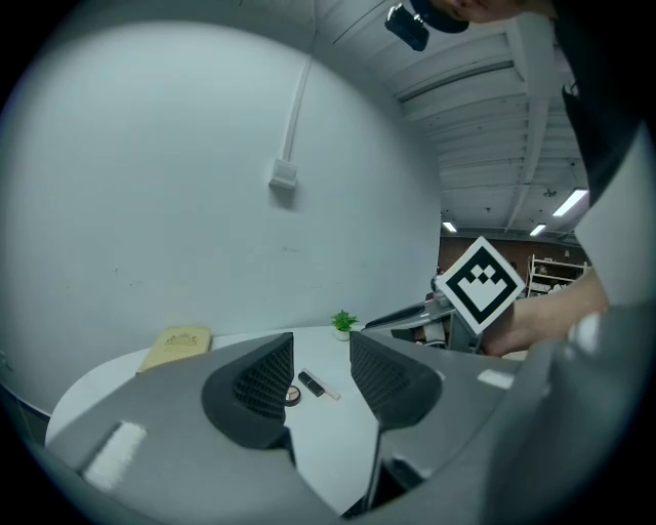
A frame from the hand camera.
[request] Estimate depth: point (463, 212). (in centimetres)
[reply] 351.7
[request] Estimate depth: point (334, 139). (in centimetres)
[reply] 63.1
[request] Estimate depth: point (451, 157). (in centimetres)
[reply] 162.6
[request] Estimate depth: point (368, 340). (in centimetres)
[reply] 8.7
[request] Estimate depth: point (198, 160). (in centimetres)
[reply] 35.4
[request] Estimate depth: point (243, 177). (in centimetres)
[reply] 44.7
